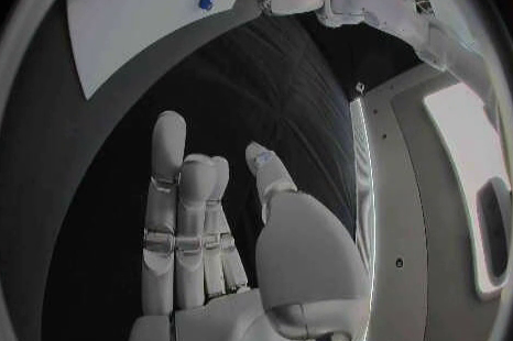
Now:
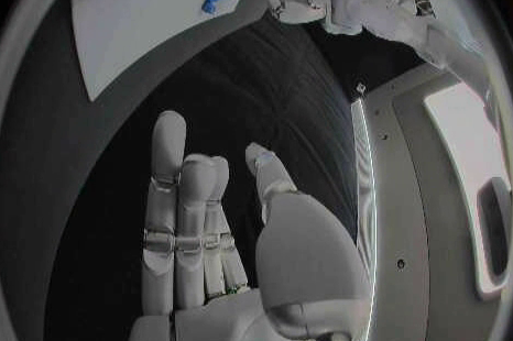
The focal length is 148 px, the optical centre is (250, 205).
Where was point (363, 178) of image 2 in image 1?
[362, 177]
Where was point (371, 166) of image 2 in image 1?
[370, 165]
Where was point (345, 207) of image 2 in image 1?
[344, 206]
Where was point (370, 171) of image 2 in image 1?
[369, 170]
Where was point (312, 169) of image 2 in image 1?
[311, 169]
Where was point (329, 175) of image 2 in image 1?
[328, 174]
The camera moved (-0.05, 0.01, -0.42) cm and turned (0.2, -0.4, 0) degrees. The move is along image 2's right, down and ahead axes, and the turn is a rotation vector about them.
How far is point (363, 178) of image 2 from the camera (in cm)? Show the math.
Same point in image 1: (362, 177)
Lens distortion: too large to triangulate
Depth by eye ≈ 178.2 cm
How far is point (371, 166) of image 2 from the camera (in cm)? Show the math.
Same point in image 1: (370, 165)
Lens distortion: too large to triangulate
Depth by eye ≈ 174.7 cm
